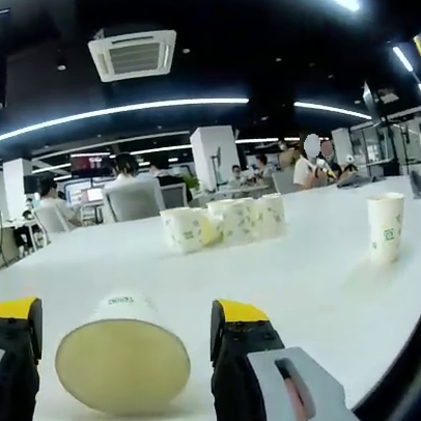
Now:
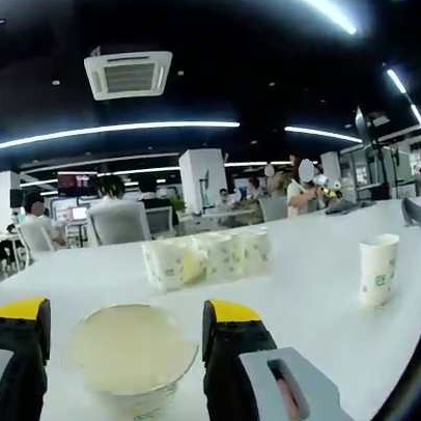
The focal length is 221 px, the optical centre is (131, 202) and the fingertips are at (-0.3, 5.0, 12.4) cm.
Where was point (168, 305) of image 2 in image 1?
[188, 267]
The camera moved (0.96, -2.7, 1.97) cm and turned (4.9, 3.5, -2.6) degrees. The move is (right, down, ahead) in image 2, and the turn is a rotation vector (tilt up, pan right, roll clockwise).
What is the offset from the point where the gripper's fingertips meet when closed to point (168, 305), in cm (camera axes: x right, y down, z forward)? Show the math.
In image 1: (188, 267)
Lens distortion: too large to triangulate
Depth by eye ≈ 32.8 cm
Right of the camera ≈ 6.0 cm
Down from the camera ≈ 16.7 cm
Offset = (right, down, depth) - fingertips = (6.0, 16.7, 32.8) - (-0.3, 5.0, 12.4) = (6.3, 11.7, 20.4) cm
Between the fingers? no
